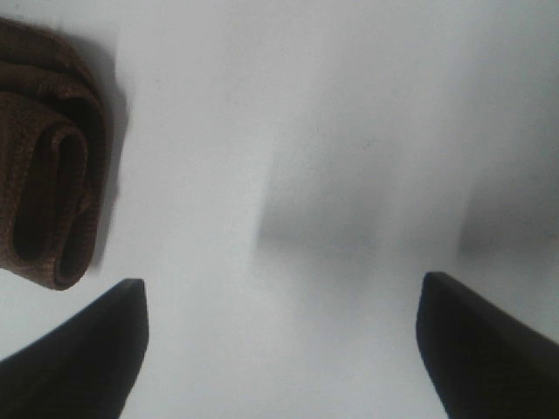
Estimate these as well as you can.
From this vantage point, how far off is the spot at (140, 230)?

The depth is 19.0 cm.

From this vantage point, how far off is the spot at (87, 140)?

The depth is 18.0 cm.

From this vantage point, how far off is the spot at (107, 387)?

The depth is 9.5 cm.

